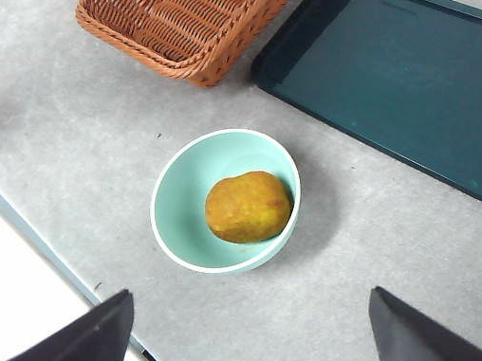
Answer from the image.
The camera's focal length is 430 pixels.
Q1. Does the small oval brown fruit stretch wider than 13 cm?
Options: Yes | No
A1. No

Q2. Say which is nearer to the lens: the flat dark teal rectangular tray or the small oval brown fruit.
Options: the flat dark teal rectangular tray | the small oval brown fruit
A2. the small oval brown fruit

